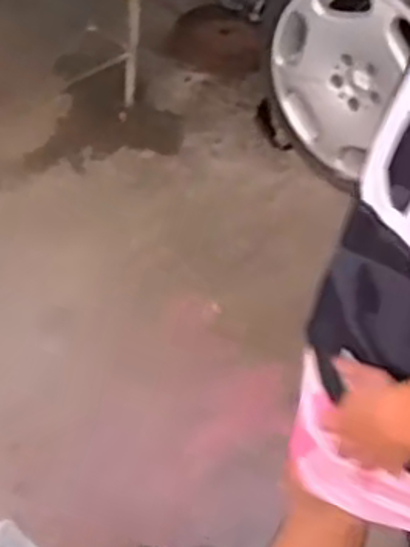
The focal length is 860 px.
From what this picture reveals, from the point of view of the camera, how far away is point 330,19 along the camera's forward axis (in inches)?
79.76

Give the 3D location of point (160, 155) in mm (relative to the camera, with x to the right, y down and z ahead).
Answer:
(-121, -316, 2295)

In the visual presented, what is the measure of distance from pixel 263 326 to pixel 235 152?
2.067 feet

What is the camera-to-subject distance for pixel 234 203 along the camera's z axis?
211.8 cm

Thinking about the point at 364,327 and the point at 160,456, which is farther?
the point at 160,456

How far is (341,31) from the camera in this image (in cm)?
201.8

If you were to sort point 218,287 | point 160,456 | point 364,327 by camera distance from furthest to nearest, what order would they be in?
point 218,287
point 160,456
point 364,327

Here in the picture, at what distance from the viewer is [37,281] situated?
1972mm

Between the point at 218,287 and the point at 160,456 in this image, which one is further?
the point at 218,287

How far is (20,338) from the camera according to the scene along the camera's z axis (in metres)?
1.869

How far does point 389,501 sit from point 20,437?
978 millimetres

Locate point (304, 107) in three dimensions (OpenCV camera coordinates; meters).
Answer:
(0.248, -0.421, 2.197)

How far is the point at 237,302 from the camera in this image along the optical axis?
187.7cm

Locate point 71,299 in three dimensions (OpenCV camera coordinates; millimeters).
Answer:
(-300, 58, 1934)

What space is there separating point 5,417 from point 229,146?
0.941 metres

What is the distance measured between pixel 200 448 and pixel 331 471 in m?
0.719

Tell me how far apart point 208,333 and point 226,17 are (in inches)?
40.16

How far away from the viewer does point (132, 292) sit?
192.8 centimetres

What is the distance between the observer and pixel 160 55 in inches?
101.37

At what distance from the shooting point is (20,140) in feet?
7.597

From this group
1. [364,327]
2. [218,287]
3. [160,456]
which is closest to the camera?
[364,327]

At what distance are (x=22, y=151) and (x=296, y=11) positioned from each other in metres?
0.808

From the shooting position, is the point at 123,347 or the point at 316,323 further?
the point at 123,347
